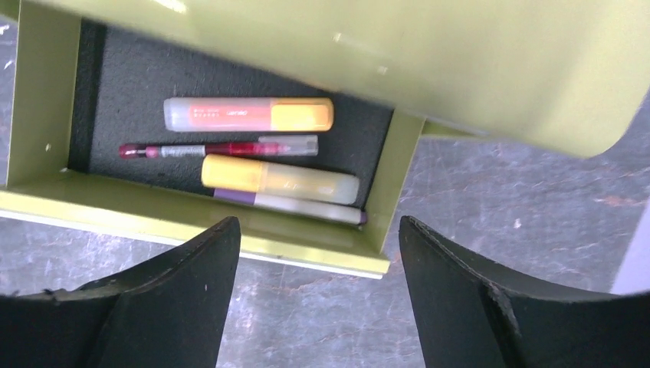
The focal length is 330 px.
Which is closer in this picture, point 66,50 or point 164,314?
point 164,314

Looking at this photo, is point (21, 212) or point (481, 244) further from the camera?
point (481, 244)

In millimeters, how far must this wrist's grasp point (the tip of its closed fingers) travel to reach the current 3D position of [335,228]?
117

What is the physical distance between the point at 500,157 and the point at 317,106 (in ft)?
0.628

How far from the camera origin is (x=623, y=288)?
1.212ft

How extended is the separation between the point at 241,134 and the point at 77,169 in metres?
0.119

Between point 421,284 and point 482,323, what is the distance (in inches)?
1.76

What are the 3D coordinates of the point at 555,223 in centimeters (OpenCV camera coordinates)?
(23.9, 3.9, 33.8)

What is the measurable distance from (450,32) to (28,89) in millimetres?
219

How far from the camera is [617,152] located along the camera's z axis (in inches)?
13.35

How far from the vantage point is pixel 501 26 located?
0.099 m

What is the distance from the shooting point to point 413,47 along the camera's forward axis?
0.098 metres

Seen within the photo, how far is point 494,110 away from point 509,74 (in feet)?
0.038

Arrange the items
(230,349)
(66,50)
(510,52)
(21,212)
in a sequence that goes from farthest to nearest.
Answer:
(230,349) > (66,50) > (21,212) > (510,52)

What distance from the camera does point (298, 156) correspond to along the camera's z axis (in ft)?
0.848

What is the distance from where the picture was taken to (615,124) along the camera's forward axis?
0.379ft

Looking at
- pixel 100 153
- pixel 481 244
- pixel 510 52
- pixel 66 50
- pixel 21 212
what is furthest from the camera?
pixel 481 244

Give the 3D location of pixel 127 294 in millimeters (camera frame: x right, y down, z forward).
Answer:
(-38, 21, 64)

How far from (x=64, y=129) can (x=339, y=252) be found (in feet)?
0.671

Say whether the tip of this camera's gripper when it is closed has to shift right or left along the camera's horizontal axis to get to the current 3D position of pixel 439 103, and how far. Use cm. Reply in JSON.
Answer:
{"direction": "right", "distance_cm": 4.1}

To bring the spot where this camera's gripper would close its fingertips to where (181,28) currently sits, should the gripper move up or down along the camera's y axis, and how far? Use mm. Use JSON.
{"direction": "up", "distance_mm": 63}

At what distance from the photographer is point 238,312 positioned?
289 millimetres

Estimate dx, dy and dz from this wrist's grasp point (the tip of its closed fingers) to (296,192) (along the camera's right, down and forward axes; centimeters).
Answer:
(-1.9, -1.1, 10.3)

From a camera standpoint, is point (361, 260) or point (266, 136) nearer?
point (361, 260)

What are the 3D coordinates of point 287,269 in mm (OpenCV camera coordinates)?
(-31, 74, 291)

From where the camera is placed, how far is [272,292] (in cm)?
29.2

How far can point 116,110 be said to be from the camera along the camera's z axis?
23.2cm
